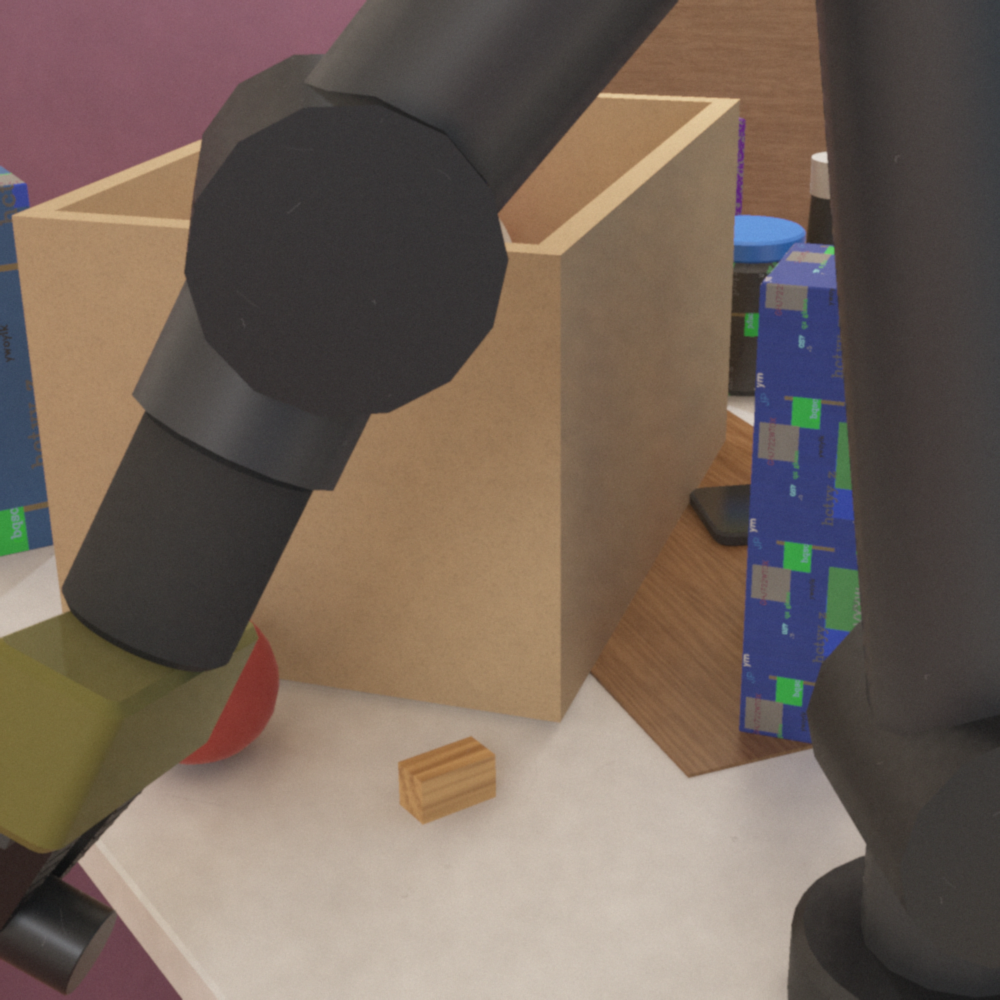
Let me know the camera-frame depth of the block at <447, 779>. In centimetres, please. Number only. 70.9
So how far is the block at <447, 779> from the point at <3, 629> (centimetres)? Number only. 29.4
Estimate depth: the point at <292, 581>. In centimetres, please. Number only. 79.9
